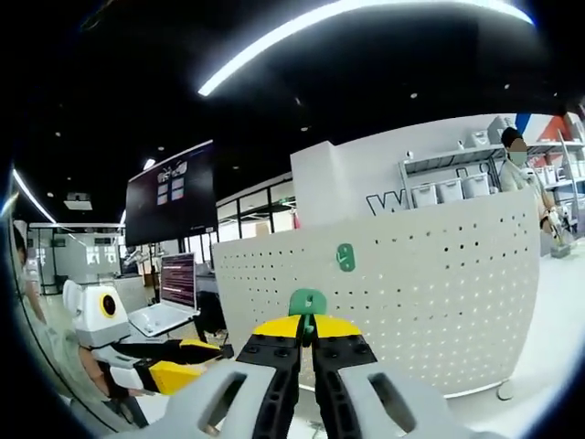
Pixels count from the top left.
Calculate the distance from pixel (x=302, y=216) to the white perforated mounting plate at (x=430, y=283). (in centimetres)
277.2 cm
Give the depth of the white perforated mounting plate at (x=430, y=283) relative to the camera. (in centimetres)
22.6 cm
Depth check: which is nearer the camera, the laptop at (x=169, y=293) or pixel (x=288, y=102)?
The laptop at (x=169, y=293)
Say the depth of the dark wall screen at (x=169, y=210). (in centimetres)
63.1 cm
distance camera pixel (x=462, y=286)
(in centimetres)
19.7 cm
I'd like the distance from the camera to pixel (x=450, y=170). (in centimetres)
203.7 cm
